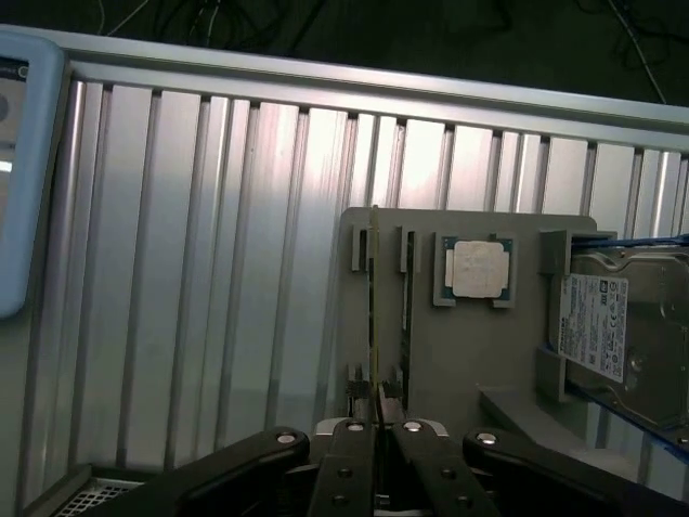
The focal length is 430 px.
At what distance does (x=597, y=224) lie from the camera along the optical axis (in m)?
0.350

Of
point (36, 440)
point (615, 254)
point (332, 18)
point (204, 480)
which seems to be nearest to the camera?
point (204, 480)

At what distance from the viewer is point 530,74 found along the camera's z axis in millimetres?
1200

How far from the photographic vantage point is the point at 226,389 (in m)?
0.344

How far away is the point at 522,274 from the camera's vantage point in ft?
1.123

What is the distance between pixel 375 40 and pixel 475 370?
3.598 feet

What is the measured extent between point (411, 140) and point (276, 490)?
0.988 ft

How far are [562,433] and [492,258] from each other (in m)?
0.130

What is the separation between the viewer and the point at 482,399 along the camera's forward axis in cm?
33.8

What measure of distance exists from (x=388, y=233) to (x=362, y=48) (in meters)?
1.018

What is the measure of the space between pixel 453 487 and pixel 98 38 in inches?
15.95

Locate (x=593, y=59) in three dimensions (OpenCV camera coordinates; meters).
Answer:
(0.713, -0.571, 1.215)

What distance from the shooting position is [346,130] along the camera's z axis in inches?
13.78

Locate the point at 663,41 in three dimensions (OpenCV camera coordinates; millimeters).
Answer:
(930, -631, 1238)

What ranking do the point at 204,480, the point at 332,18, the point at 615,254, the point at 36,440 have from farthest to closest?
the point at 332,18 → the point at 36,440 → the point at 615,254 → the point at 204,480

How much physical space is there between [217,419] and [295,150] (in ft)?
0.751

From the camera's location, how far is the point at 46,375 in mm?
344

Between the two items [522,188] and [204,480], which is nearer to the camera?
[204,480]

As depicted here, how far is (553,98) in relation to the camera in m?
0.349

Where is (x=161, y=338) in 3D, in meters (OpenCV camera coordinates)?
(-0.148, 0.065, 0.344)

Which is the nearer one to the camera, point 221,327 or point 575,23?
point 221,327

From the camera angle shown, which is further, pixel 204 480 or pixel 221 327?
pixel 221 327

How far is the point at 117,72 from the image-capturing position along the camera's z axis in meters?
0.343
